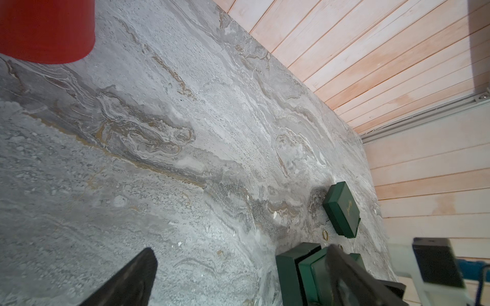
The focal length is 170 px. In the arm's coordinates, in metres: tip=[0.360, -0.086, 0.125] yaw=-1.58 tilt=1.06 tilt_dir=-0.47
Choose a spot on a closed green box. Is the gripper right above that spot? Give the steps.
Closed green box: at (341, 208)
Spot straight below the gripper: (173, 248)
Offset right in the image: about 0.325 m
Offset up in the image: about 0.062 m
Image right, in the arm's axes = (cos(yaw), sin(yaw)) = (cos(-1.58), sin(-1.58)) = (-0.009, -1.000)
Image up, in the arm's axes = (-sin(yaw), cos(yaw)) = (1.000, -0.009)
Move = offset right * image right + offset up * image up = 0.325 * (-0.009, -1.000) + 0.062 * (1.000, -0.009) = (0.059, -0.326) m
New position = tip + move = (0.360, -0.086) + (0.059, -0.326) = (0.419, -0.412) m
Length of the move = sqrt(0.059^2 + (-0.326)^2) = 0.331 m
Lined up (within 0.02 m)? 0.331 >= 0.02, so no
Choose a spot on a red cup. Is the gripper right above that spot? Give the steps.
Red cup: at (45, 29)
Spot straight below the gripper: (173, 248)
Offset right in the image: about -0.134 m
Offset up in the image: about 0.146 m
Image right, in the arm's axes = (cos(yaw), sin(yaw)) = (cos(-1.58), sin(-1.58)) = (-0.009, -1.000)
Image up, in the arm's axes = (-sin(yaw), cos(yaw)) = (1.000, -0.009)
Move = offset right * image right + offset up * image up = -0.134 * (-0.009, -1.000) + 0.146 * (1.000, -0.009) = (0.147, 0.133) m
New position = tip + move = (0.360, -0.086) + (0.147, 0.133) = (0.507, 0.047) m
Length of the move = sqrt(0.147^2 + 0.133^2) = 0.198 m
Lined up (within 0.02 m)? 0.198 >= 0.02, so no
